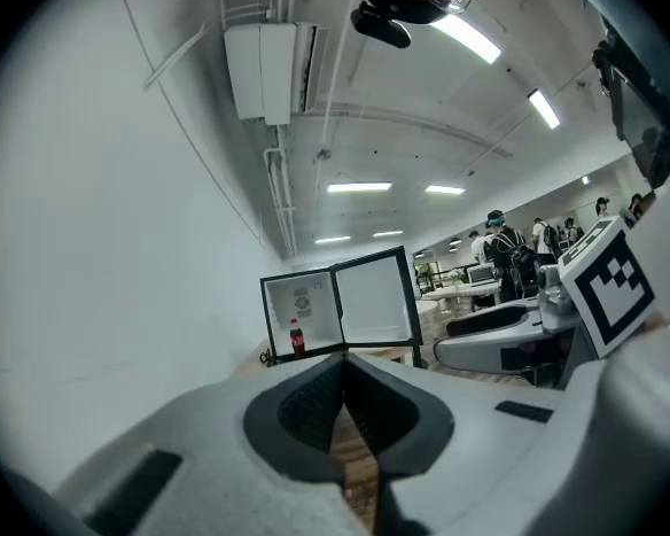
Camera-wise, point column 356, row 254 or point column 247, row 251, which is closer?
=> point column 247, row 251
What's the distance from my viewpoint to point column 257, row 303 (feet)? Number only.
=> 7.1
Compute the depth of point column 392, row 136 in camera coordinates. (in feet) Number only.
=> 8.8
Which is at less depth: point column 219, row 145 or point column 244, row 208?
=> point column 219, row 145
